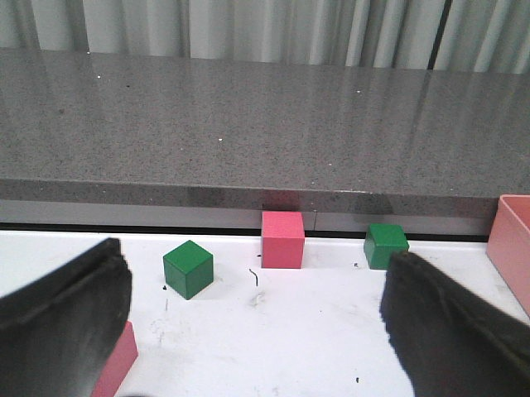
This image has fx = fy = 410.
Q: Tell me the width of the red cube near (281, 240) in the real world. I need it in cm.
A: roughly 5.9 cm
Q: How wide should I open the fingers to get around the green cube near (188, 269) in cm?
A: The green cube near (188, 269): about 7.4 cm.
Q: For this image, determine the depth of the pink block near (115, 364). I need it in cm.
A: 42.0 cm from the camera.
